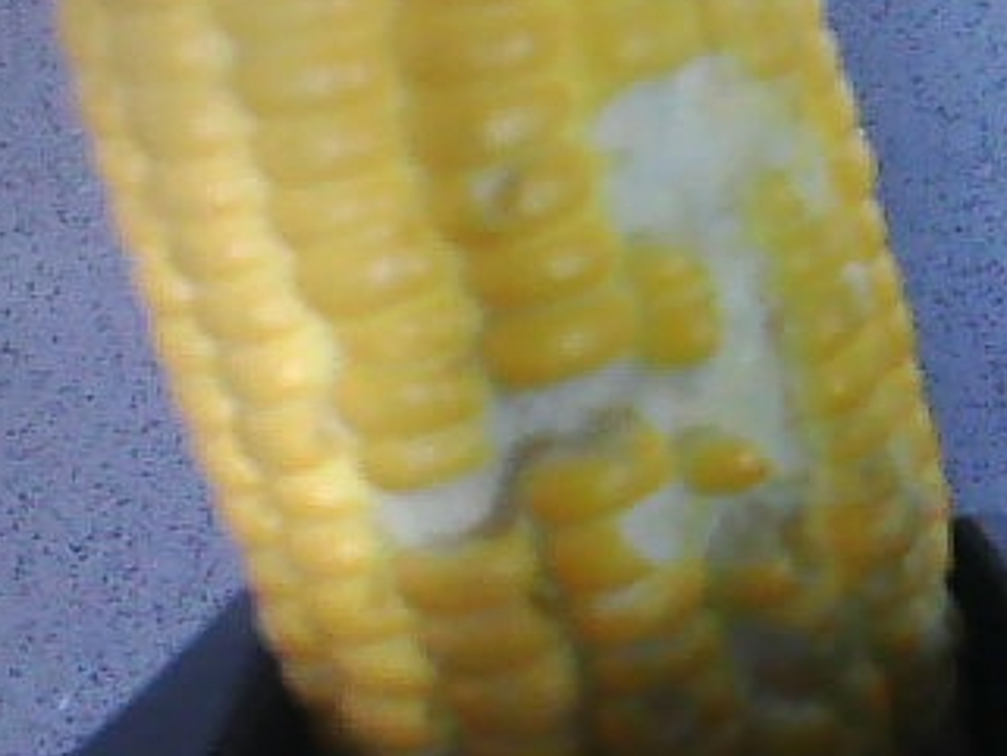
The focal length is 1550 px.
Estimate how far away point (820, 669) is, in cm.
9.7
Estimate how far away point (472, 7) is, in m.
0.082
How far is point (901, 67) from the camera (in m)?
0.521
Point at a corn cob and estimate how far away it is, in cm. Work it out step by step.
Pixel: (484, 158)
Endpoints: (172, 382), (874, 200)
Apparent size = sqrt((874 - 172)^2 + (382 - 200)^2) = 725 px
Real size ≈ 4.3 cm
Distance = focal length * real size / apparent size = 1550 * 4.3 / 725 = 9.2 cm
